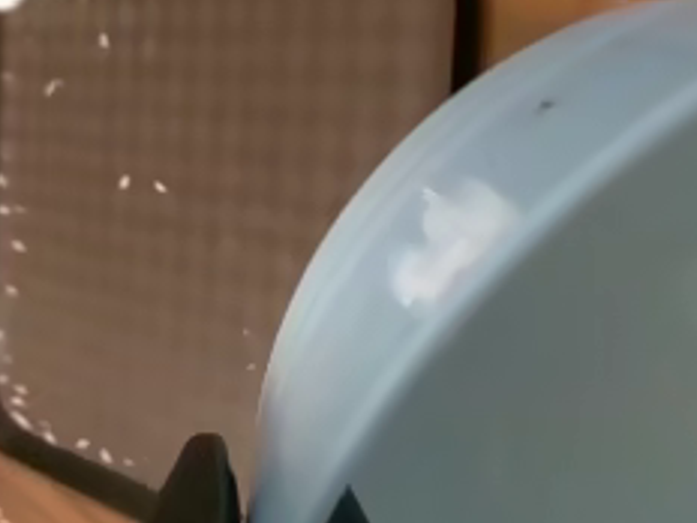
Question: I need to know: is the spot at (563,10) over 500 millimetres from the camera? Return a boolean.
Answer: false

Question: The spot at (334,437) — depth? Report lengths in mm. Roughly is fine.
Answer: 75

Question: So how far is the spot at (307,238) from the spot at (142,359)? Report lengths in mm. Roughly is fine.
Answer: 119

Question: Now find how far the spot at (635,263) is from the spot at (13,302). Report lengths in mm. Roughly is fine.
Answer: 467

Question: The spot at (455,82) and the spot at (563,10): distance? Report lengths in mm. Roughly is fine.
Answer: 47

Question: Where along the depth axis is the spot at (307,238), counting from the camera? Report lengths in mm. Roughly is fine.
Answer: 403

